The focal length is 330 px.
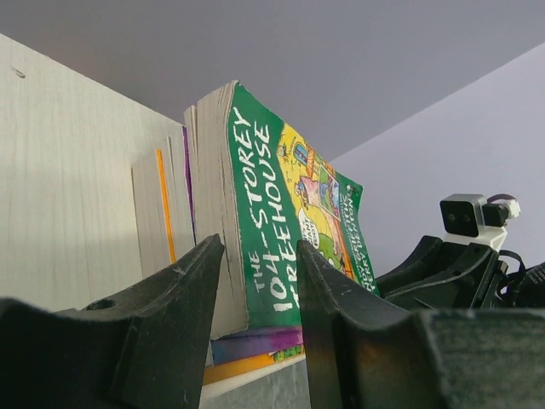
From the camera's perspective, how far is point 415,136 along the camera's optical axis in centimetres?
83.6

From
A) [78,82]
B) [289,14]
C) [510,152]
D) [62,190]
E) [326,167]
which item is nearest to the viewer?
[62,190]

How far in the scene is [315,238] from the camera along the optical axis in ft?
0.738

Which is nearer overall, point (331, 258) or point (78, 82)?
point (78, 82)

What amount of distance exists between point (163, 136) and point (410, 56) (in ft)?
1.854

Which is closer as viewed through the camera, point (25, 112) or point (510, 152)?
point (25, 112)

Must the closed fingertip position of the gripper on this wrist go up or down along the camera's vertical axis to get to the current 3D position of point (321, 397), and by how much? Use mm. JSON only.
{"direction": "down", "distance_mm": 29}

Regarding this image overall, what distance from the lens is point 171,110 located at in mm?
575

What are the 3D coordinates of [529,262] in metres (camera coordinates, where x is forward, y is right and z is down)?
(0.701, 0.549, 0.120)

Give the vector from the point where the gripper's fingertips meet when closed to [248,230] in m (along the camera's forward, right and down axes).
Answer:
(0.008, -0.005, -0.007)

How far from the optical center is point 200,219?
16.7 centimetres

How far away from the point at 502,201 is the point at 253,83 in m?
0.408

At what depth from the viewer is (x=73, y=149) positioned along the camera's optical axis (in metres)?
0.177

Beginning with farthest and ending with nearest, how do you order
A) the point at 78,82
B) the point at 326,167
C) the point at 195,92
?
the point at 195,92
the point at 326,167
the point at 78,82

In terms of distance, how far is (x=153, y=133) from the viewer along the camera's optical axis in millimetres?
238

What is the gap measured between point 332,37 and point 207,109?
1.414 feet

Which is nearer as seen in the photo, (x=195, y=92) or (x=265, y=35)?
(x=265, y=35)

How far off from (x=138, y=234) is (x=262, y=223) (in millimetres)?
74

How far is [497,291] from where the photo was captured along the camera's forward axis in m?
0.338

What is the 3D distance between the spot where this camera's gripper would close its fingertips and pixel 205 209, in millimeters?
36

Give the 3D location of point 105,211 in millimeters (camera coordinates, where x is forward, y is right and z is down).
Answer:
(176, -88, 3)

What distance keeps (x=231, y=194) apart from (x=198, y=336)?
70 mm

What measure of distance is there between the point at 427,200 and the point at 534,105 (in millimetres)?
296

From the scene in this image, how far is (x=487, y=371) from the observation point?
3.0cm

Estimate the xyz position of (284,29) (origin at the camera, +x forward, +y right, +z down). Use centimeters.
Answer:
(48.1, 2.0, -25.8)

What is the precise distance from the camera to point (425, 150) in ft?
2.698

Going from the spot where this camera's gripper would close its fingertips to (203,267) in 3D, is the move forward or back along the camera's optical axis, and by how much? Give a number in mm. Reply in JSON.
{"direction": "back", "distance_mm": 36}
